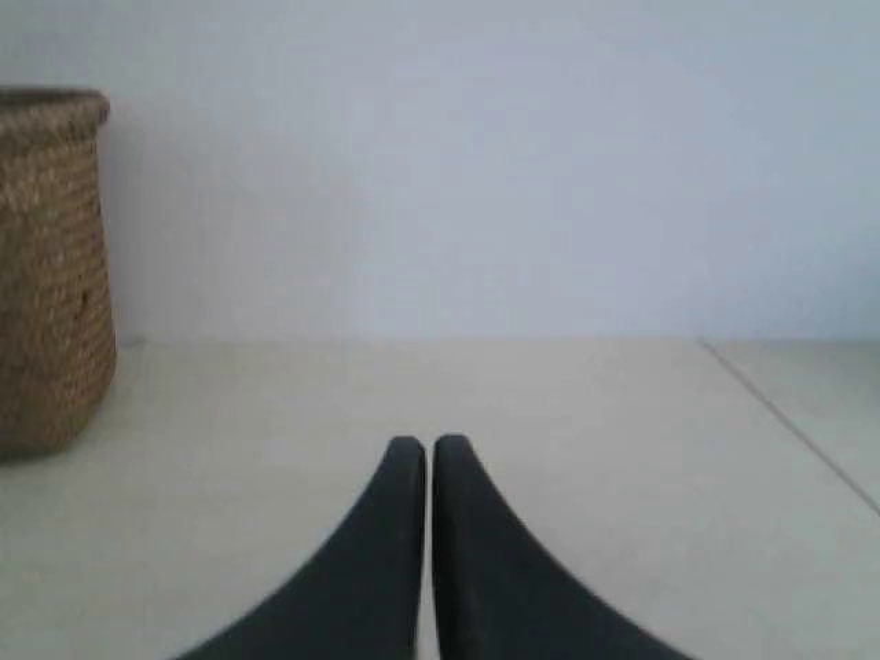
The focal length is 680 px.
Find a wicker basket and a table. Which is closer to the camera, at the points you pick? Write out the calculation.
Wicker basket: pixel (52, 270), depth ≈ 47.4 cm
Table: pixel (795, 417), depth ≈ 59.1 cm
Comparison: 47.4 < 59.1
Answer: wicker basket
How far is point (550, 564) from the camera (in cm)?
7.8
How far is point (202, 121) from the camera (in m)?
0.60
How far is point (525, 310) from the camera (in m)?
0.69
